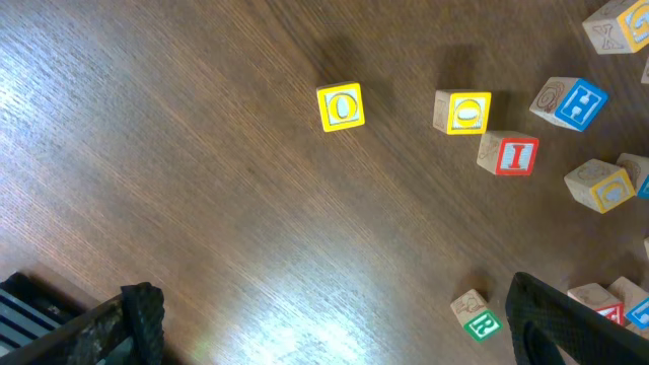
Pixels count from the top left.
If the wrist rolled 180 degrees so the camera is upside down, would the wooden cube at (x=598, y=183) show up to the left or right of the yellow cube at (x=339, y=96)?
left
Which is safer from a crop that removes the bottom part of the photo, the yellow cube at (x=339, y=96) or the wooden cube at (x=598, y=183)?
the yellow cube
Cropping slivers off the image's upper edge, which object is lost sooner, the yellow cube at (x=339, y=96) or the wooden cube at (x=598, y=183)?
the yellow cube
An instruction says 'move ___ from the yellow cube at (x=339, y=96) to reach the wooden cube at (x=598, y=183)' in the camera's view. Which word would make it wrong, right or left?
left
